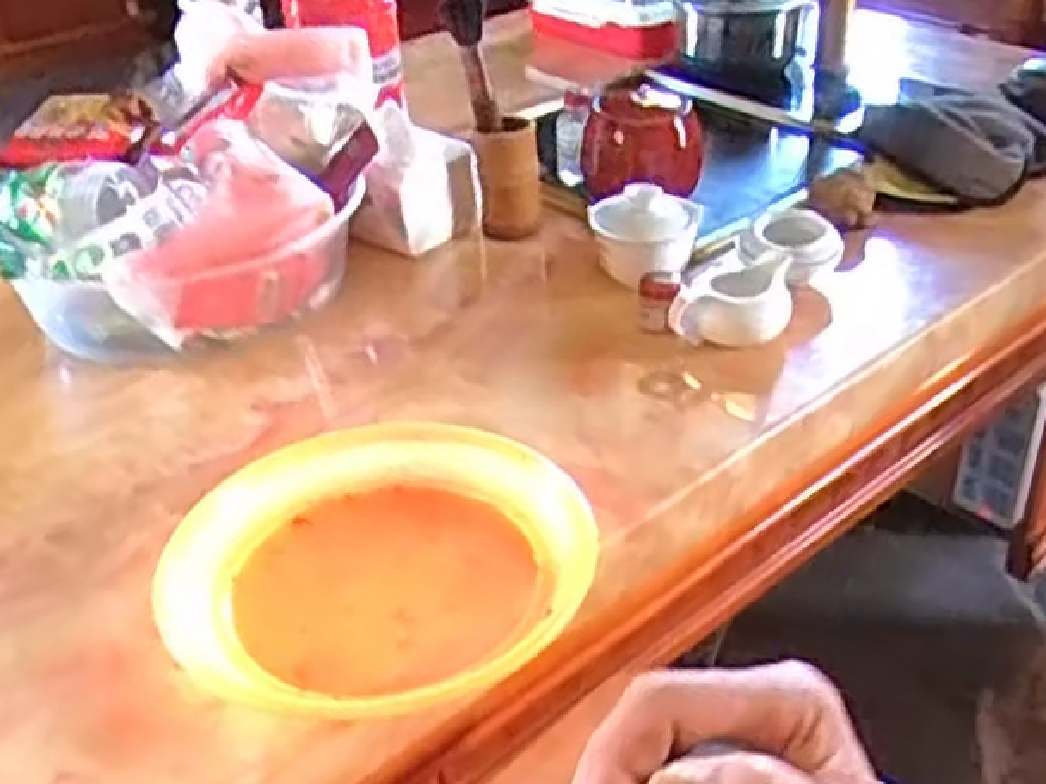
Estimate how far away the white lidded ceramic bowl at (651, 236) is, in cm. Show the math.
Opposite edges: (587, 223), (700, 223)
Real span ≈ 8.7 cm
Span in pixels = 700 - 587 = 113 px
Focal length ≈ 1180 px
Distance from the camera = focal length × real span / span in pixels = 1180 × 8.7 / 113 = 90.8 cm
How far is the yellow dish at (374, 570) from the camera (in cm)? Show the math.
Opposite edges: (154, 624), (594, 514)
Real span ≈ 24.9 cm
Span in pixels = √((594 - 154)² + (624 - 514)²) = 454 px
Distance from the camera = focal length × real span / span in pixels = 1180 × 24.9 / 454 = 64.7 cm
